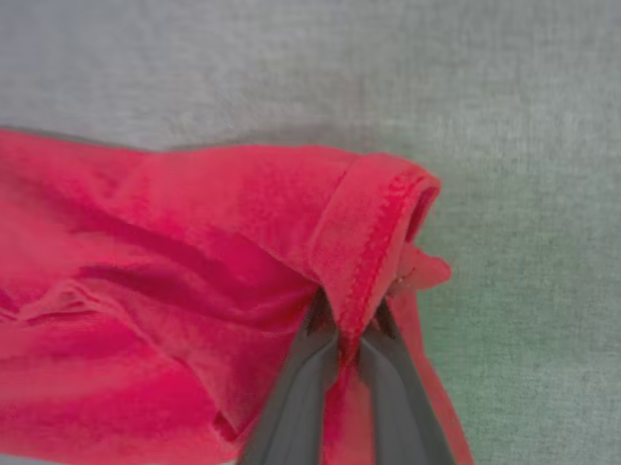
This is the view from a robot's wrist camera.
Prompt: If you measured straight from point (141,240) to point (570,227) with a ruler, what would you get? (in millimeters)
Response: 152mm

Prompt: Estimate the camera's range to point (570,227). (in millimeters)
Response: 107mm

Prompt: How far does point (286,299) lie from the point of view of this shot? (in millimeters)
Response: 117mm

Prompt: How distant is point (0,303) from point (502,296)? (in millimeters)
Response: 191mm

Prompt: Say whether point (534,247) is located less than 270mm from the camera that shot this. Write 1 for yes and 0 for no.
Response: 1

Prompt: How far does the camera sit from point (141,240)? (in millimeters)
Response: 127mm

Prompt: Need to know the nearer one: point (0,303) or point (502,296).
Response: point (502,296)

